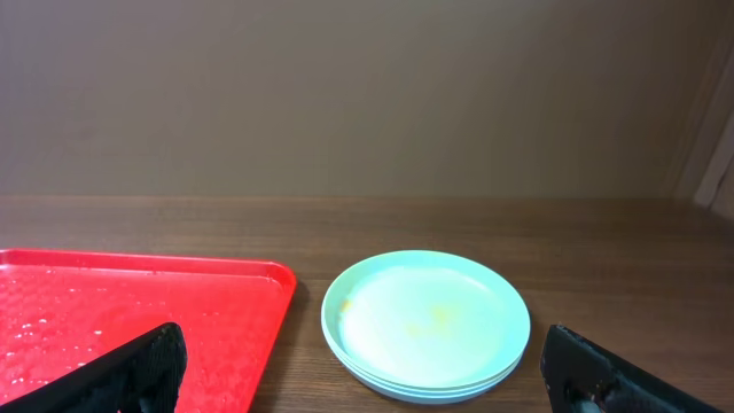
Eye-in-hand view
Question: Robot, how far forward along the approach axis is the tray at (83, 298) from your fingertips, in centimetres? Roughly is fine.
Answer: 24

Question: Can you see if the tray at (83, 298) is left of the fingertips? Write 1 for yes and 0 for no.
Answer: 1

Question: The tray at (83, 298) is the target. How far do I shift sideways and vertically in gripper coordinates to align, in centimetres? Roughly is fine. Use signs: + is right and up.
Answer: (-30, -18)

